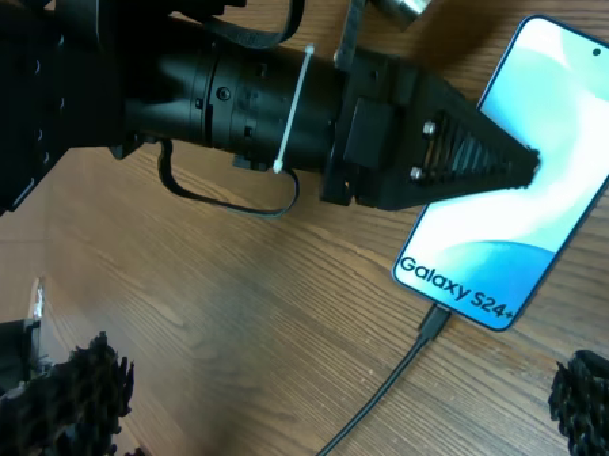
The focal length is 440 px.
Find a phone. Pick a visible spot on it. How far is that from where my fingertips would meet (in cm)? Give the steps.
Where the fingertips would meet: at (352, 371), depth ~ 9.5 cm
Phone: at (575, 95), depth ~ 22.4 cm
Forward = object depth - fingertip depth = 22.4 - 9.5 = 12.9 cm
Right of the fingertips ~ 11.4 cm
Down from the fingertips ~ -9.3 cm
Total distance = sqrt(forward**2 + right**2 + down**2) = sqrt(12.9**2 + 11.4**2 + (-9.3)**2) = 19.6 cm
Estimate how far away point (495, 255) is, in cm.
25.2
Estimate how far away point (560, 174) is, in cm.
22.9
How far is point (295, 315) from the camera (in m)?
0.37
